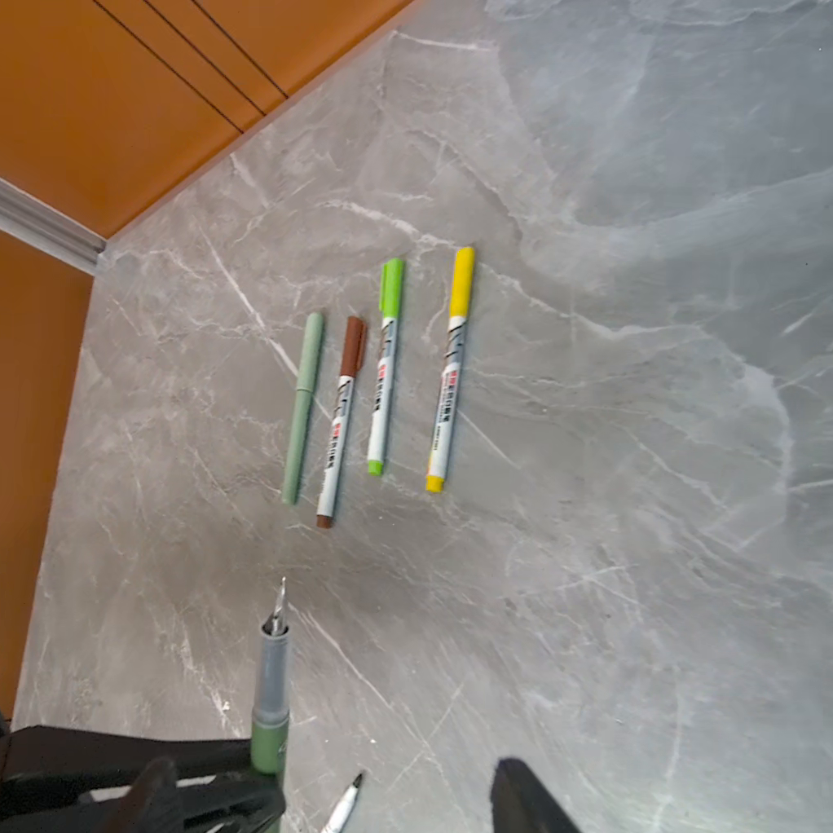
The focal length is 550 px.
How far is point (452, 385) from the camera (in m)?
0.325
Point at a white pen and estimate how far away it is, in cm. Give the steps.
Position in the image: (355, 323)
Endpoints: (324, 527), (358, 318)
Apparent span = sqrt((358 - 324)**2 + (527 - 318)**2) = 212 px
True span ~ 14.1 cm
Distance = focal length * true span / apparent span = 550 * 14.1 / 212 = 36.6 cm
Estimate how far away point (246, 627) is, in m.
0.413
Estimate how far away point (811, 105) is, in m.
0.239
